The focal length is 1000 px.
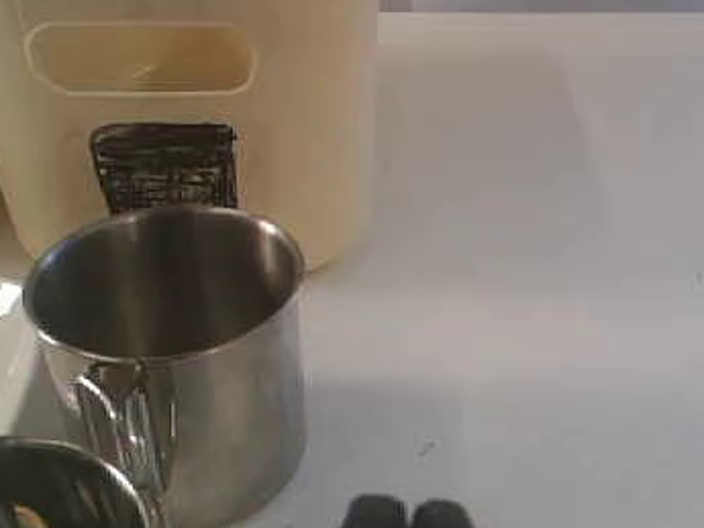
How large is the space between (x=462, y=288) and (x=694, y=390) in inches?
4.75

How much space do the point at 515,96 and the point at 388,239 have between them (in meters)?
0.189

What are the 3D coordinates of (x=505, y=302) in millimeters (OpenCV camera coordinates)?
(71, 18, 462)

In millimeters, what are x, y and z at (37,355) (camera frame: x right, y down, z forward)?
(-128, 38, 418)

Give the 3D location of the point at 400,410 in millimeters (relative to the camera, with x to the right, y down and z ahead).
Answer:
(20, 59, 402)

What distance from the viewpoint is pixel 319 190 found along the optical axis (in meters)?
0.468

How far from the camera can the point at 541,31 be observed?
74.6 cm

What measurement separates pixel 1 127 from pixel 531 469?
0.908 feet

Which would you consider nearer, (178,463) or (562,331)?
(178,463)

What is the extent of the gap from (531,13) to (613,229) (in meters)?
0.361

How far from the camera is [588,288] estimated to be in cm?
46.7

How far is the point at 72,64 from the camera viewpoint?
47.0 cm

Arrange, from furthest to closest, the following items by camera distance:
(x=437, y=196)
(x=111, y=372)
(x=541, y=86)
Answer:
(x=541, y=86) → (x=437, y=196) → (x=111, y=372)

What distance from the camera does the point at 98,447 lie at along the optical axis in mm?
325

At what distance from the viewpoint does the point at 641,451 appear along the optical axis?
0.372 m

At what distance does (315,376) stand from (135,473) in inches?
4.51

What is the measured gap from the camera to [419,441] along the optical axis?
1.267 ft

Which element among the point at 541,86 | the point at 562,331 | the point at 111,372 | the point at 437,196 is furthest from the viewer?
the point at 541,86

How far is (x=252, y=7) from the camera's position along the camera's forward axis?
40.4 centimetres

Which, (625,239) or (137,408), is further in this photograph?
(625,239)

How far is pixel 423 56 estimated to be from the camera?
2.353 feet

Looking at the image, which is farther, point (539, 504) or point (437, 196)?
point (437, 196)

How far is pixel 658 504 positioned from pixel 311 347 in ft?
0.538
